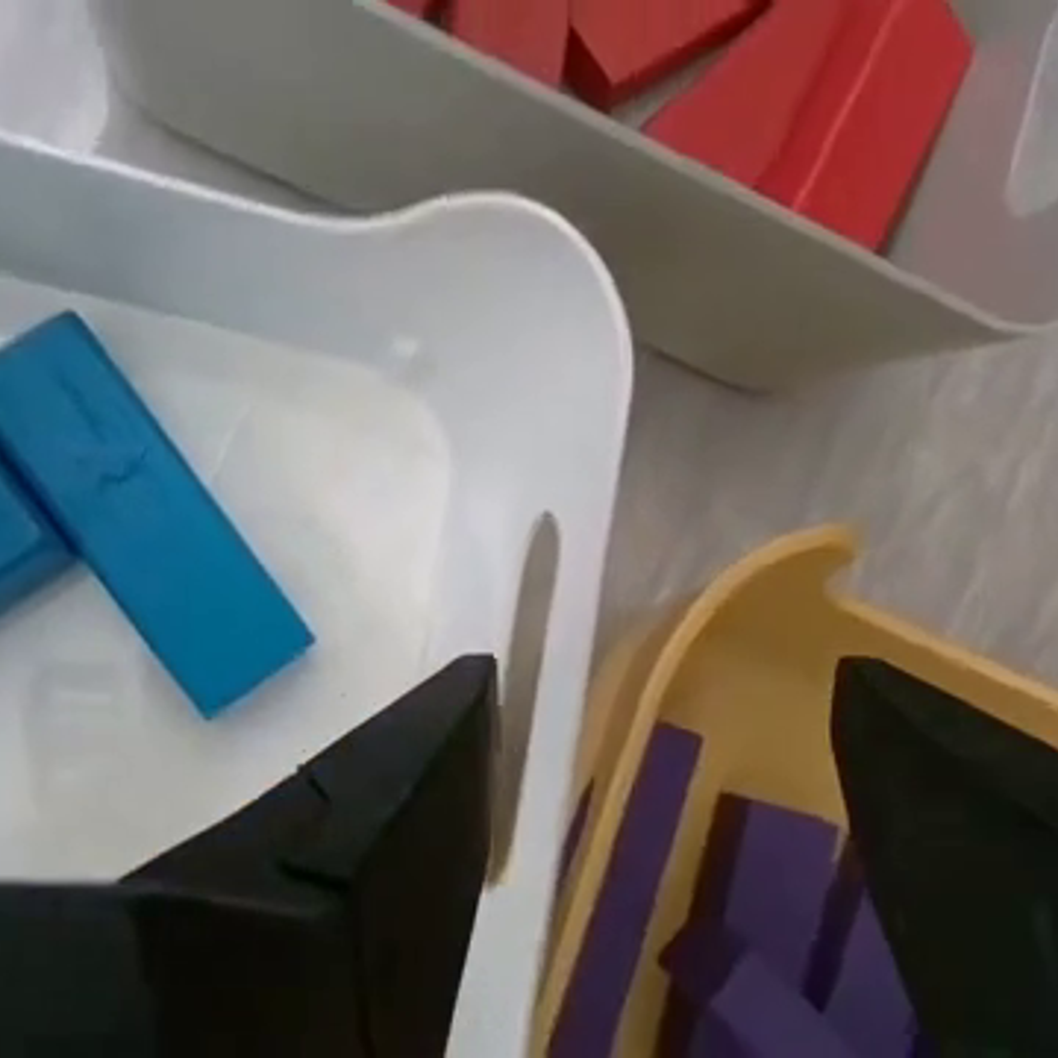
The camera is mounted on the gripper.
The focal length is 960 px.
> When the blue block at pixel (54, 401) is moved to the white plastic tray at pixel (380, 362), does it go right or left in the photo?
Right
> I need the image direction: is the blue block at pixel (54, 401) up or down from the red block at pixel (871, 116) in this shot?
Down
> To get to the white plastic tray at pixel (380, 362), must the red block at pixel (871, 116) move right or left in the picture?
Left
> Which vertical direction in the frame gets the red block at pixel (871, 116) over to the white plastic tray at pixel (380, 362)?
Down
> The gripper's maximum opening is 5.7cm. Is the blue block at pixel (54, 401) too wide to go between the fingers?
Nope
